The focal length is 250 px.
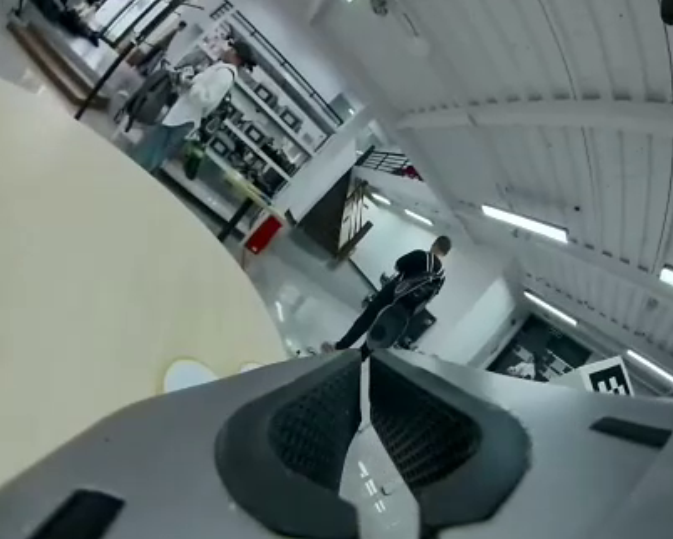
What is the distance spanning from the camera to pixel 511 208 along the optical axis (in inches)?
129.34

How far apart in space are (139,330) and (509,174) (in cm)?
364.9

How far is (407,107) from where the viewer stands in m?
3.137

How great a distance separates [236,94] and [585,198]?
13.559ft

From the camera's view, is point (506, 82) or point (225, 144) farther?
point (225, 144)

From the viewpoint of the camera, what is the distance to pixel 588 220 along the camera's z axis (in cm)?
203.3

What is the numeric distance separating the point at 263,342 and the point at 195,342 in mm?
176

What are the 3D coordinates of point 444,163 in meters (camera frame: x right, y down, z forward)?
(1.776, -1.734, 3.694)

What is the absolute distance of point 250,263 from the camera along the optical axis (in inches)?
115.38

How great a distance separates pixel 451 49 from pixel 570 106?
48.37 inches

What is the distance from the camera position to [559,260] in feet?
10.181

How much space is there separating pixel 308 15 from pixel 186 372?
3.926m

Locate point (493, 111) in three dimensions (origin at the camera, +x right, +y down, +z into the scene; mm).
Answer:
(1485, -1483, 1843)

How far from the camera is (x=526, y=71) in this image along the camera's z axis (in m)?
1.295

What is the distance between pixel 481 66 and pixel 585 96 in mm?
968

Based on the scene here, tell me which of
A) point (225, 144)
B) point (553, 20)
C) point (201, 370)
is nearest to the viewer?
point (201, 370)

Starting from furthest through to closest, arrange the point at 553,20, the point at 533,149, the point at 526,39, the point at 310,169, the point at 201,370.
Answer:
the point at 310,169 > the point at 533,149 > the point at 526,39 > the point at 553,20 > the point at 201,370

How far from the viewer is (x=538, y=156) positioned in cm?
199.3

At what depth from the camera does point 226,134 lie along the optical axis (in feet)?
8.991

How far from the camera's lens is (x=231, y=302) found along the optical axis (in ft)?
1.917

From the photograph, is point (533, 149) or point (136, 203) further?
point (533, 149)

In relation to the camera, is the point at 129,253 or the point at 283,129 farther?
the point at 283,129

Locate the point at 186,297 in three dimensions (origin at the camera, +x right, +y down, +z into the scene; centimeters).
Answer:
(-29.0, 6.0, 46.9)
